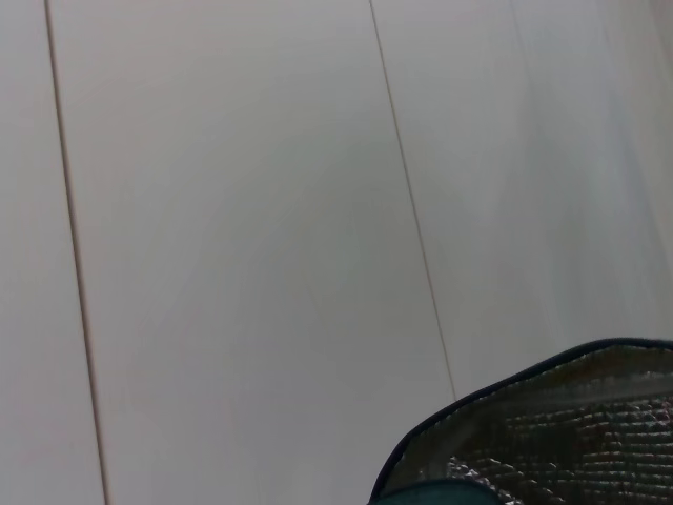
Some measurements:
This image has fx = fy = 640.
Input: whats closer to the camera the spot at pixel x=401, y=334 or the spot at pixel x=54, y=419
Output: The spot at pixel x=54, y=419.
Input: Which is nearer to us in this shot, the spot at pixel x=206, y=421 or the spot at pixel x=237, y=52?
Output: The spot at pixel x=206, y=421.
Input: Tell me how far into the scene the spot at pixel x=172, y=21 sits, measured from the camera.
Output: About 21.0 in.
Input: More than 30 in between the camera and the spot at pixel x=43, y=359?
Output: No.
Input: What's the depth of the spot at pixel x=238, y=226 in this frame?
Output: About 20.8 in.
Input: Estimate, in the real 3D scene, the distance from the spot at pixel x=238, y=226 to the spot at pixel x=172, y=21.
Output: About 7.0 in.
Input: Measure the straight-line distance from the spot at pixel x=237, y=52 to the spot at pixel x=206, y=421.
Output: About 12.7 in.
